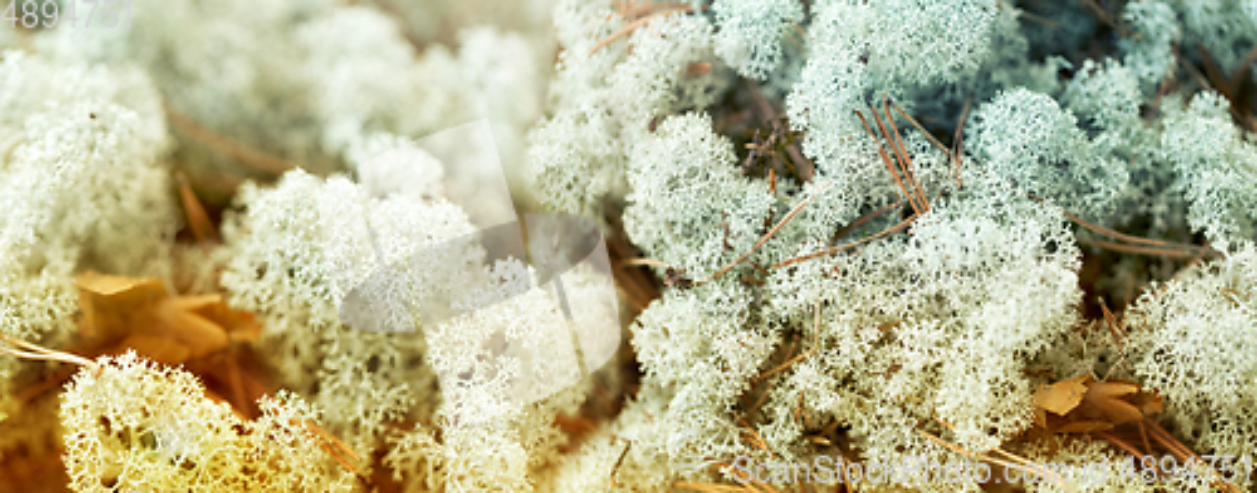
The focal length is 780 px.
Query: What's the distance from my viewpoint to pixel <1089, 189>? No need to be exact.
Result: 22 cm
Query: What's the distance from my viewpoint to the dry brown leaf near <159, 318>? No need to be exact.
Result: 22 cm
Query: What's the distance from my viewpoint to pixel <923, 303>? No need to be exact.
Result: 20 cm
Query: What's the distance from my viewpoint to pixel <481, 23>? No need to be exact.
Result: 27 cm
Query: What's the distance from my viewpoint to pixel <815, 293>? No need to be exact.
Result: 20 cm
